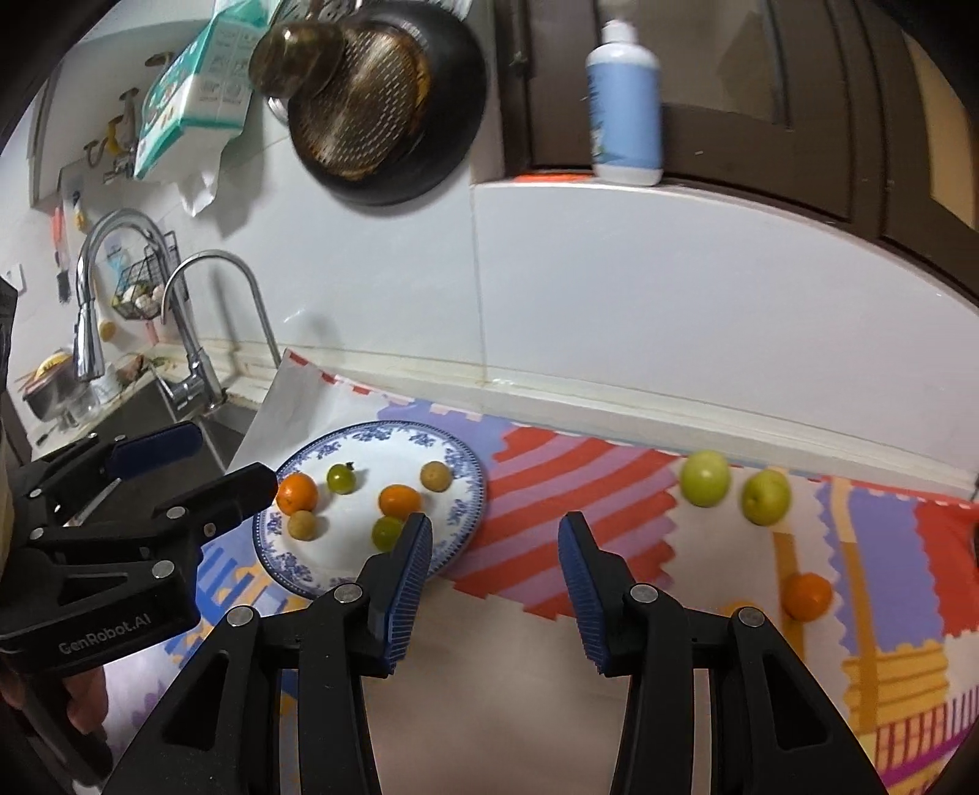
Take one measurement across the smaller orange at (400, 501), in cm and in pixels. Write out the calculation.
Actual size: about 3.5 cm
Endpoints: (379, 496), (421, 507)
Apparent size = sqrt((421 - 379)^2 + (507 - 496)^2) = 43 px
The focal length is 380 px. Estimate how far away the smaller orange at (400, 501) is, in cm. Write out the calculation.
Depth = focal length * actual size / apparent size = 380 * 3.5 / 43 = 30.9 cm
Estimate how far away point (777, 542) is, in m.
0.25
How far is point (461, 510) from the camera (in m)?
0.30
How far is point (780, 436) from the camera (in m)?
0.29
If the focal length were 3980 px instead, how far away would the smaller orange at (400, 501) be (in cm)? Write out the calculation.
Depth = focal length * actual size / apparent size = 3980 * 3.5 / 43 = 324.0 cm
